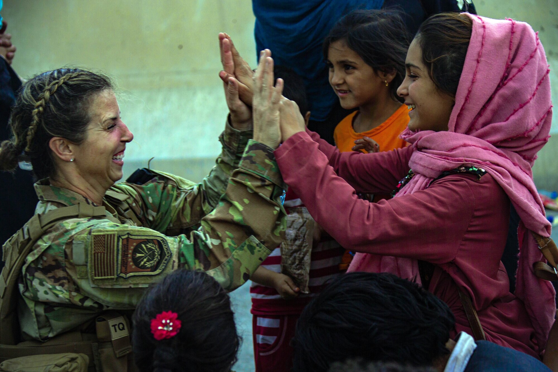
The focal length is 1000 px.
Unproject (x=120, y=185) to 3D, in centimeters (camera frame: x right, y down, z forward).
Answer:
(-63, 0, 398)

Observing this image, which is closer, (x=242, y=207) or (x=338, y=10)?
(x=242, y=207)

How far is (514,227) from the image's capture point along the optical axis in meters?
4.47

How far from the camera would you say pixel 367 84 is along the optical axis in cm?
486

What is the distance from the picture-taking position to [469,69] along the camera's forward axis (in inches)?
123

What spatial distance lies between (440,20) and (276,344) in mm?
1920

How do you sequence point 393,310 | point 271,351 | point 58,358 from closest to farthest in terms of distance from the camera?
point 393,310
point 58,358
point 271,351

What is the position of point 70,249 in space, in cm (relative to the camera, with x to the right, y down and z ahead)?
(-63, 19, 302)

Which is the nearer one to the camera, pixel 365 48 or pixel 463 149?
pixel 463 149

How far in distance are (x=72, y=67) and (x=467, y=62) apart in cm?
144

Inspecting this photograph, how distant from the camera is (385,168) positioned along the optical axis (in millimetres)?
3959

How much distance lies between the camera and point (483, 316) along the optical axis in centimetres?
309

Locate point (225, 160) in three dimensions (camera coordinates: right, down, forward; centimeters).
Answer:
(-22, -10, 401)

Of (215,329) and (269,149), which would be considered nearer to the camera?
(215,329)

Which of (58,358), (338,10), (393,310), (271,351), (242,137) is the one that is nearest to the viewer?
(393,310)

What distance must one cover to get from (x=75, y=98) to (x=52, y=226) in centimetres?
48

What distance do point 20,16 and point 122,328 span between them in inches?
469

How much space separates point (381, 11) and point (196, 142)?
25.5 feet

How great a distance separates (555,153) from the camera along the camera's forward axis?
11578 mm

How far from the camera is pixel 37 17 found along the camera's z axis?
46.7 ft

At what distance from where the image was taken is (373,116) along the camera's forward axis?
197 inches

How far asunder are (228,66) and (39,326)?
1.13 m

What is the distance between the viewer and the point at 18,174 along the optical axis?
18.8 feet
